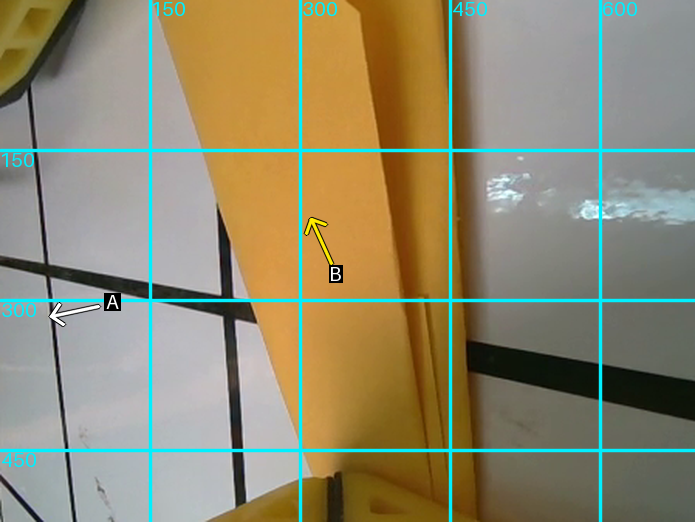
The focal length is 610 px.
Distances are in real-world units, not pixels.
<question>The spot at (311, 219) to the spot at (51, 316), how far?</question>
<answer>The vector from the spot at (311, 219) to the spot at (51, 316) has a length of 13.7 centimeters.</answer>
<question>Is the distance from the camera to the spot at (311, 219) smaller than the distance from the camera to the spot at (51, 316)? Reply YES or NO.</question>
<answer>YES</answer>
